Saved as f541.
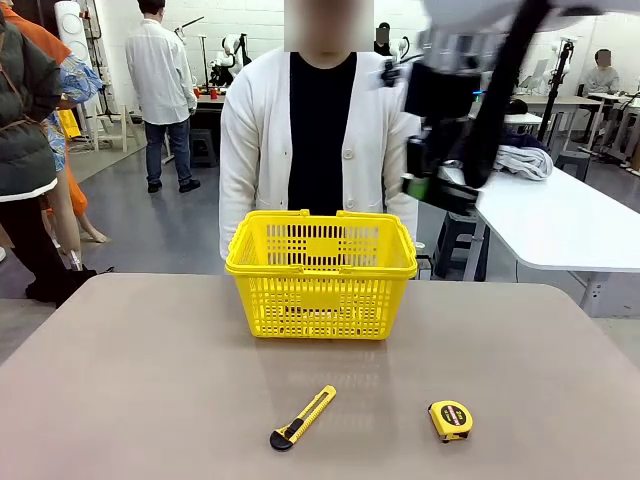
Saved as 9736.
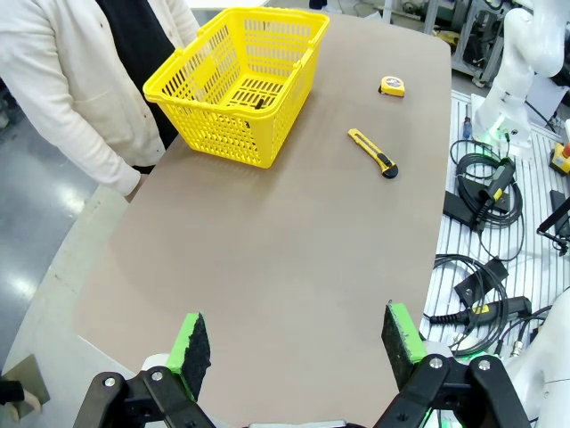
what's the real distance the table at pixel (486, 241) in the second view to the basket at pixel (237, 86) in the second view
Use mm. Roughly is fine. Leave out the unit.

738

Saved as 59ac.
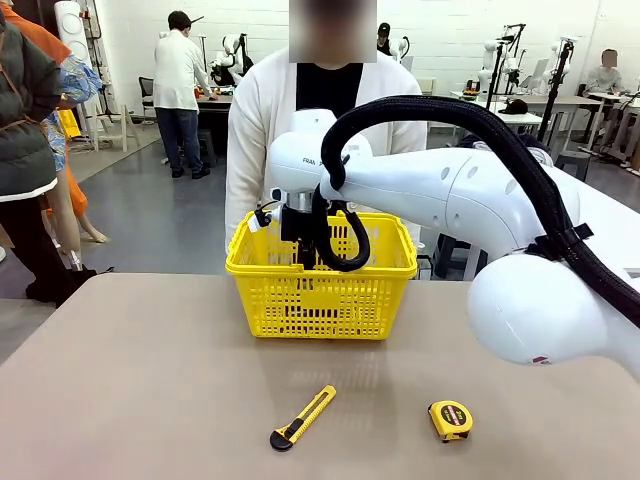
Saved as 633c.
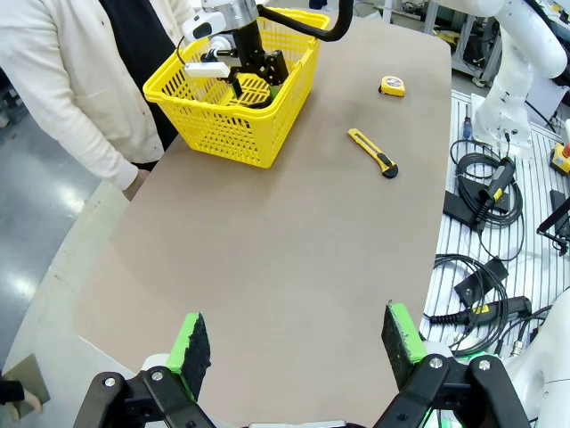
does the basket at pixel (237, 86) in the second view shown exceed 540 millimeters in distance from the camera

Yep

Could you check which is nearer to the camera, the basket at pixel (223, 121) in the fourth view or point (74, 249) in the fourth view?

basket at pixel (223, 121) in the fourth view

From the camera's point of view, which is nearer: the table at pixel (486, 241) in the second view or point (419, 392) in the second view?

point (419, 392) in the second view

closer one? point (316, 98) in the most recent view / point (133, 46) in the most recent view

point (133, 46) in the most recent view

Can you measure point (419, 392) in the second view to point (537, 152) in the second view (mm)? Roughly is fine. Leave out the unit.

1125

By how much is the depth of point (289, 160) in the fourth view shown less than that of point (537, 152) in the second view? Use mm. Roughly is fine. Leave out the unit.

168

